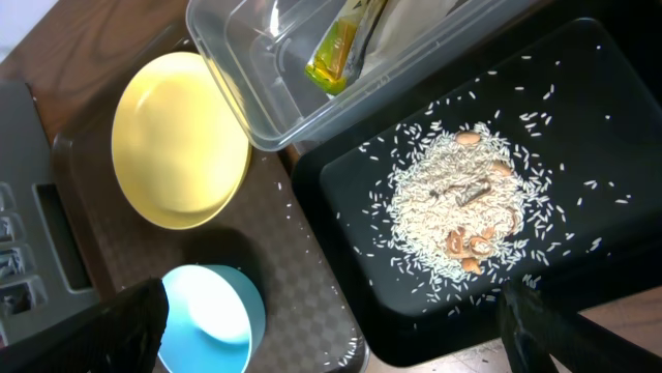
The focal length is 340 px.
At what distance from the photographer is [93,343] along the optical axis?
0.221 ft

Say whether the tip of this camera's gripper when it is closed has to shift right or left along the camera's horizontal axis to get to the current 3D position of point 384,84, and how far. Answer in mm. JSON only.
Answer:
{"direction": "right", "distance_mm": 36}

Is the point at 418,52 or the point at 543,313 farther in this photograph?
the point at 418,52

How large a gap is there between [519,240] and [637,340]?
99 millimetres

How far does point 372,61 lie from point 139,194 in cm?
29.8

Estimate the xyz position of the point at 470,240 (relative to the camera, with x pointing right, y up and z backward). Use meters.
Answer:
(0.114, -0.045, -0.269)

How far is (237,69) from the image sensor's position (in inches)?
10.30

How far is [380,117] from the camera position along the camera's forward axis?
0.284 m

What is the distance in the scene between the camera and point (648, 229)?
0.229 m

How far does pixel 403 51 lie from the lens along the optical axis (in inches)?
7.79

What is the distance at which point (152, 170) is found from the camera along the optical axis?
38.6 centimetres

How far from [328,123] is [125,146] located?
27.7 cm

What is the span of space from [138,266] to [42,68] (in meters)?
0.309

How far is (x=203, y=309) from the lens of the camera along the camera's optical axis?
1.191 feet

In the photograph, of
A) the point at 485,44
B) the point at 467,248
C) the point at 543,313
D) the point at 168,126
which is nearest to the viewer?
the point at 543,313

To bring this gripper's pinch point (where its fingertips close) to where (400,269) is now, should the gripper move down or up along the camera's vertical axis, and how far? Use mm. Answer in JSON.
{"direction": "down", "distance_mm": 39}

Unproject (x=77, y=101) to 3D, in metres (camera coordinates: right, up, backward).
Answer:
(-0.327, 0.109, -0.433)

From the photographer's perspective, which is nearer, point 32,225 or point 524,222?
point 524,222

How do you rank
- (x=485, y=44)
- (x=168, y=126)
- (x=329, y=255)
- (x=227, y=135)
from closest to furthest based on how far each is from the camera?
(x=485, y=44), (x=329, y=255), (x=227, y=135), (x=168, y=126)

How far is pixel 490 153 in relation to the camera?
26.2cm

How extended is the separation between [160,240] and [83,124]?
189 mm

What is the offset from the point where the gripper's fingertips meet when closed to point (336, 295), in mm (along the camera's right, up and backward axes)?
(8, -68, -217)

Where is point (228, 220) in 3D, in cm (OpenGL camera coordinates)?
(-10.5, -3.7, -35.4)

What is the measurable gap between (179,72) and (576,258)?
0.405m

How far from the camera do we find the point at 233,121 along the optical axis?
345 millimetres

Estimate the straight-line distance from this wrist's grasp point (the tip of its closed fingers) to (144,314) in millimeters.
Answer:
48

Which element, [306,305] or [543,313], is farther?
[306,305]
